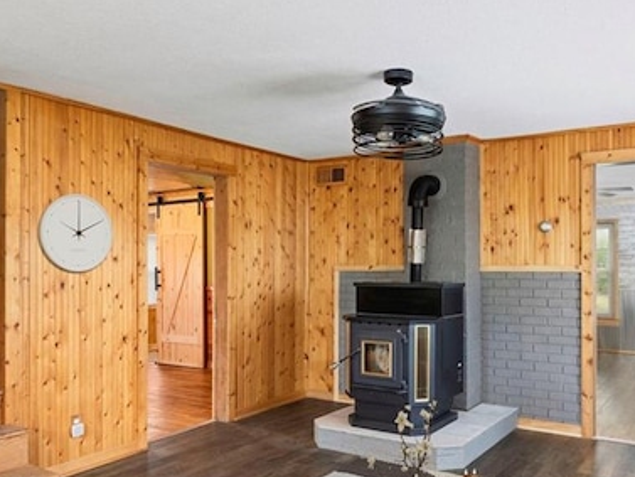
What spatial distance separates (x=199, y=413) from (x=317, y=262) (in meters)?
1.98

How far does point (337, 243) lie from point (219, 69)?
300 centimetres

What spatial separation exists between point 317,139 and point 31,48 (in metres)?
2.52

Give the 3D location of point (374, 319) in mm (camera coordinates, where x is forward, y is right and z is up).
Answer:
(4611, 477, -666)

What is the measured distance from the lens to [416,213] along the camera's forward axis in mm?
5182

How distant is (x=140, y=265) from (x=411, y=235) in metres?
2.31

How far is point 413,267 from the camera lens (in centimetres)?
511

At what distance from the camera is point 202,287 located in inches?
315

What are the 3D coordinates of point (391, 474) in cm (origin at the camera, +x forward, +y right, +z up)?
(385, 52, -164)

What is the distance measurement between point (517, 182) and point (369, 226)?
159 centimetres

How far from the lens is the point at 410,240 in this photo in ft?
17.0

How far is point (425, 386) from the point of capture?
14.4 ft

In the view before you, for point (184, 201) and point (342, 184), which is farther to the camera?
point (184, 201)

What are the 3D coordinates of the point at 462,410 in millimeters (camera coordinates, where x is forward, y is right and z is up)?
(4855, 1284, -1521)

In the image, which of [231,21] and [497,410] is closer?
[231,21]

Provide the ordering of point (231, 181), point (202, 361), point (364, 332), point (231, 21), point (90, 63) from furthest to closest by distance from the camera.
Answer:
1. point (202, 361)
2. point (231, 181)
3. point (364, 332)
4. point (90, 63)
5. point (231, 21)

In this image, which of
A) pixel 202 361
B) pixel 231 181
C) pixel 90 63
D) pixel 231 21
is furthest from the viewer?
pixel 202 361

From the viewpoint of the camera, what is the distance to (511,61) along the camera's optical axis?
315 cm

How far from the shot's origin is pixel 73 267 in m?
4.18

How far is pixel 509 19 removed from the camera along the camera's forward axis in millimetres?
2617

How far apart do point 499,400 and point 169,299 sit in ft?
16.6

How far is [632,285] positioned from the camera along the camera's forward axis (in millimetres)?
8870
